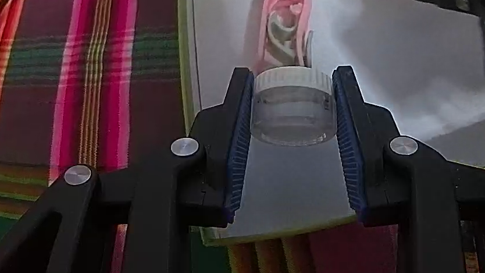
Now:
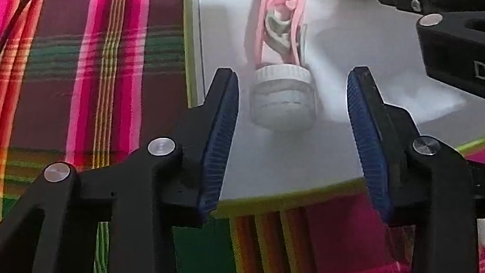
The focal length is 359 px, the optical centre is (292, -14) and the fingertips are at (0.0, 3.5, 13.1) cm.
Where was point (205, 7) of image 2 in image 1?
[200, 9]
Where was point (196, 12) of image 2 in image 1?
[190, 14]
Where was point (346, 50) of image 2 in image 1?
[352, 58]
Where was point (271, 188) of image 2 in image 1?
[275, 213]
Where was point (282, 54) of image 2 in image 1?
[286, 64]
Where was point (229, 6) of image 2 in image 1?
[226, 7]
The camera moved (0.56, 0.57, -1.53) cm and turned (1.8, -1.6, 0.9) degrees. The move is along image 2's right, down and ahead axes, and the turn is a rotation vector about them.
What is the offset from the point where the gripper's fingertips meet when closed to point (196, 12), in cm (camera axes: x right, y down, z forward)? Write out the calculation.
Match in image 1: (190, 14)
Lens distortion: small
Without the rotation = (190, 14) rotated by (-1.8, 1.6, -0.9) degrees = (201, 27)
Disparity in y = 27 - 12 = 15 px
Pixels from centre = 27 - (-14) = 41 px
Depth = (focal length · move down - pixels from centre · move ahead) / disparity = (359 · 0.57 - 41 · (-1.53)) / 15 = (204.63 - (-62.73)) / 15 = 267.36 / 15 = 17.8 cm
Right of the camera = (x - centre x) · depth / focal length = (196 - 292) · 17.8 / 359 = -4.8 cm
Down from the camera = (y - centre y) · depth / focal length = (12 - (-14)) · 17.8 / 359 = 1.3 cm
Offset = (right, down, depth) - fingertips = (-4.8, 1.3, 17.8) - (0.0, 3.5, 13.1) = (-4.8, -2.2, 4.7) cm
Between the fingers? no
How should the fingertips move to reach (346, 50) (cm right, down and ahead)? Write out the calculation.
Match in image 1: (352, 58)
Lens distortion: small
Without the rotation = (352, 58) rotated by (-1.8, 1.6, -0.9) degrees = (364, 69)
Disparity in y = 69 - 50 = 19 px
Pixels from centre = 69 - (-14) = 83 px
Depth = (focal length · move down - pixels from centre · move ahead) / disparity = (359 · 0.57 - 83 · (-1.53)) / 19 = (204.63 - (-126.99)) / 19 = 331.62 / 19 = 17.5 cm
Right of the camera = (x - centre x) · depth / focal length = (346 - 292) · 17.5 / 359 = 2.6 cm
Down from the camera = (y - centre y) · depth / focal length = (50 - (-14)) · 17.5 / 359 = 3.1 cm
Offset = (right, down, depth) - fingertips = (2.6, 3.1, 17.5) - (0.0, 3.5, 13.1) = (2.6, -0.4, 4.4) cm
Between the fingers? no
